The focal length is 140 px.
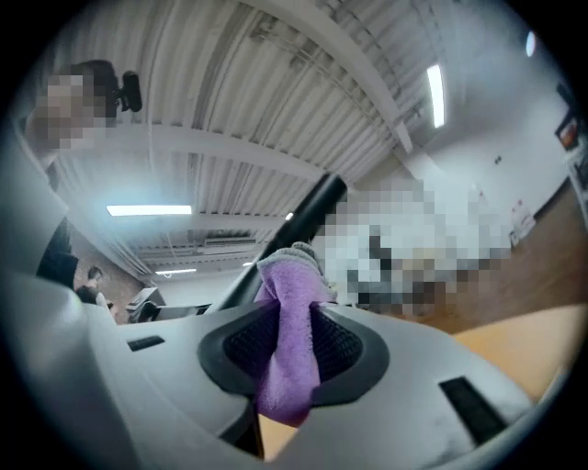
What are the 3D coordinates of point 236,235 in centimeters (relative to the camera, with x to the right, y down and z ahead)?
(-169.3, 12.2, 381.2)

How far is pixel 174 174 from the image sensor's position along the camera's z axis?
159.8 centimetres

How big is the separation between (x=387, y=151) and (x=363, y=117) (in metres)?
1.274

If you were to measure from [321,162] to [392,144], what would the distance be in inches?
69.63

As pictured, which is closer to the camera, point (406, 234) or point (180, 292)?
point (406, 234)

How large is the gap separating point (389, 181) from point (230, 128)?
10.864 feet

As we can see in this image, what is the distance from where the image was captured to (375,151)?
2.493 metres

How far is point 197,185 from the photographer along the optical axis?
1980 millimetres

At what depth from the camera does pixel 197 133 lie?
122.7 cm

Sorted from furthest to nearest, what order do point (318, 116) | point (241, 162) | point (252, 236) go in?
1. point (252, 236)
2. point (241, 162)
3. point (318, 116)

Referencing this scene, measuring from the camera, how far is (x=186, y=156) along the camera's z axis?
147.9 centimetres

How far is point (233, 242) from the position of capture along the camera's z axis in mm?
3602

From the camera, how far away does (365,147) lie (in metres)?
2.337

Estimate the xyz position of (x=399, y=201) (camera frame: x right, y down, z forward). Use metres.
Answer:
(2.326, -0.666, 2.614)

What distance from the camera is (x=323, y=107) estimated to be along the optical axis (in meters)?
1.510

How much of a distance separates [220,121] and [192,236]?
2.850 metres

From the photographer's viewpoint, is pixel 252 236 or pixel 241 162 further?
pixel 252 236

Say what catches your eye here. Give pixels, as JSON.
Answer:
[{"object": "cloth", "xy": [289, 320]}]
